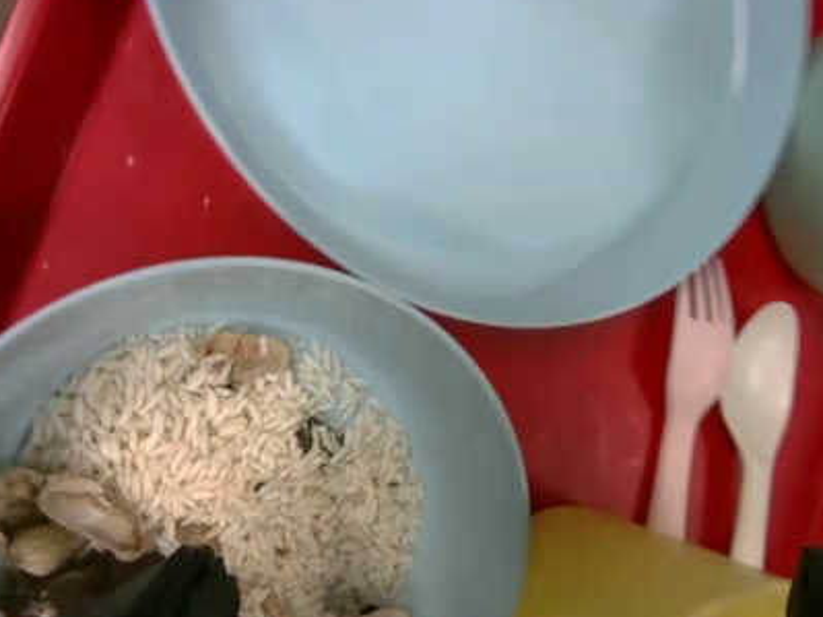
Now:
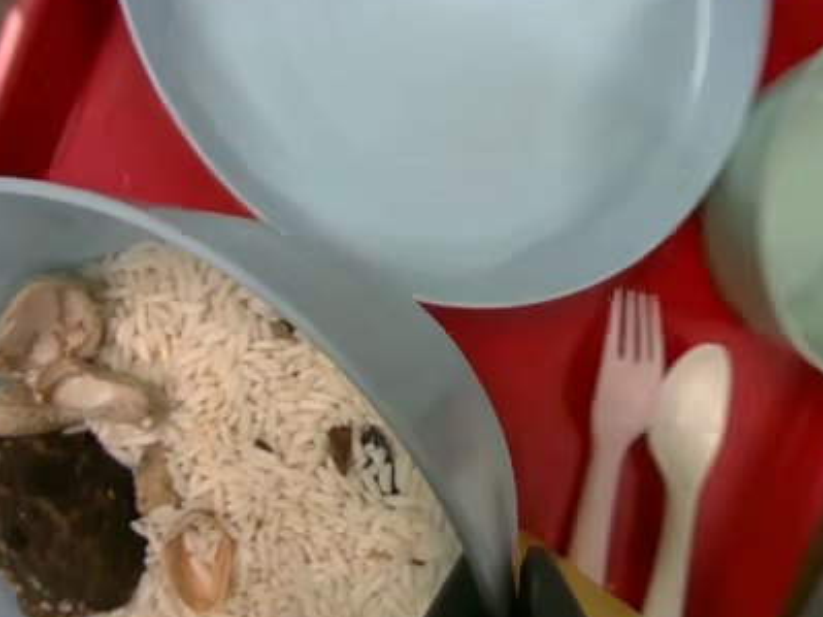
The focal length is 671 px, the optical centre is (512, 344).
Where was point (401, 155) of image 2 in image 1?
[470, 107]
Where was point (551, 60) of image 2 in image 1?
[614, 12]
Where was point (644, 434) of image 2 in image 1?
[718, 401]
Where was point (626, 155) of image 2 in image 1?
[689, 110]
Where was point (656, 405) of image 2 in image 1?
[729, 369]
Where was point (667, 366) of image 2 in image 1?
[737, 328]
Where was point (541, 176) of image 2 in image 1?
[608, 131]
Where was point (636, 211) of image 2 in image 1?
[706, 164]
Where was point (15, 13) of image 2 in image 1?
out of view
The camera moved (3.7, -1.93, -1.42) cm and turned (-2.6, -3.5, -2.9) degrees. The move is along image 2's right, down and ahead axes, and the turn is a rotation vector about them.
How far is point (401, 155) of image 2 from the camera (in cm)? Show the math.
Same point in image 1: (470, 107)
Lens distortion: small
Without the rotation = (470, 107) rotated by (2.6, 3.5, 2.9) degrees = (524, 72)
Shift in x = 524 - 401 = 123 px
Pixels from centre = 524 - 512 = 12 px
Depth = (focal length × move right - pixels from centre × move ahead) / shift = (671 × 3.7 - 12 × (-1.42)) / 123 = (2482.7 - (-17.04)) / 123 = 2499.74 / 123 = 20.3 cm
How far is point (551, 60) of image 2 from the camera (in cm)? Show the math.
Same point in image 1: (614, 12)
Lens distortion: small
Without the rotation = (614, 12) rotated by (2.6, 3.5, 2.9) degrees = (678, -24)
Shift in x = 678 - 551 = 127 px
Pixels from centre = 678 - 512 = 166 px
Depth = (focal length × move right - pixels from centre × move ahead) / shift = (671 × 3.7 - 166 × (-1.42)) / 127 = (2482.7 - (-235.72)) / 127 = 2718.42 / 127 = 21.4 cm
